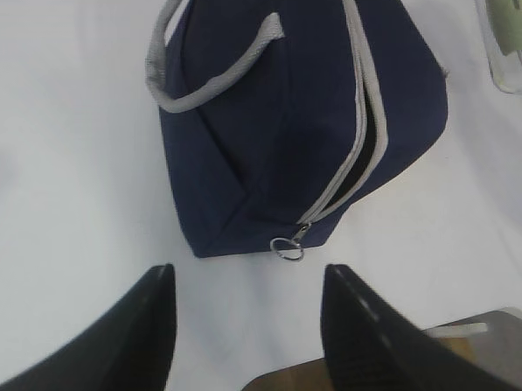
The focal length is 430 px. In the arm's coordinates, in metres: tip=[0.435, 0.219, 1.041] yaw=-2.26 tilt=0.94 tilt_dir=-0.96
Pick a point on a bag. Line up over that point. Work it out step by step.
Bag: at (318, 98)
Going straight down, the gripper lands at: (128, 384)
Gap right in the picture ≈ 0.048 m
Gap up in the picture ≈ 0.111 m
Picture right, in the arm's axes = (cos(yaw), sin(yaw)) = (cos(-2.26), sin(-2.26)) = (-0.636, -0.772)
Picture up, in the arm's axes = (-sin(yaw), cos(yaw)) = (0.772, -0.636)
Move = gap right × picture right + gap up × picture up = 0.048 × (-0.636, -0.772) + 0.111 × (0.772, -0.636) = (0.055, -0.108) m
Target = tip + move = (0.435, 0.219) + (0.055, -0.108) = (0.490, 0.111) m
Length of the move = √(0.055² + (-0.108)²) = 0.121 m
Lined up to begin with (within 0.02 m)? 0.121 ≥ 0.02, so no
